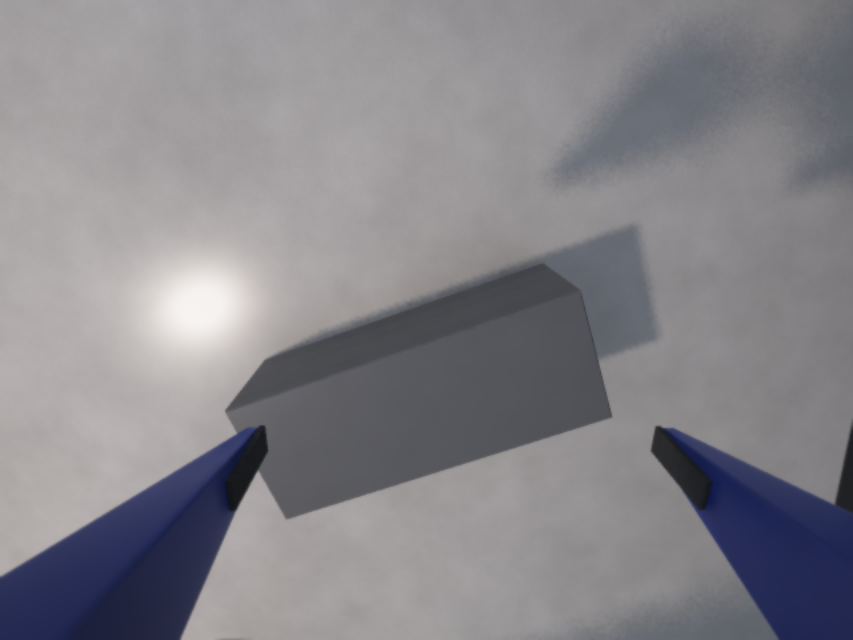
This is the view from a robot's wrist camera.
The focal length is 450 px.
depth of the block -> Judging by eye, the block is 7.5 inches from the camera.
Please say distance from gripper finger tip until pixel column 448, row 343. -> Measured at the fingertips, my distance to pixel column 448, row 343 is 3.2 inches.
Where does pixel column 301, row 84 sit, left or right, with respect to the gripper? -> For alignment with pixel column 301, row 84, the direction of travel is left.
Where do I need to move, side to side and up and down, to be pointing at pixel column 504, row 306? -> Centering the claw on pixel column 504, row 306 means moving it 1.1 inches right and 0.1 inches up.
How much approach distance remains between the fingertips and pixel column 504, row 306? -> Looking down the gripper's axis, the fingertips are behind pixel column 504, row 306 by 3.7 inches.
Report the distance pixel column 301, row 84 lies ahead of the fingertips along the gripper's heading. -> The axial distance from the jaws to pixel column 301, row 84 is 5.4 inches.
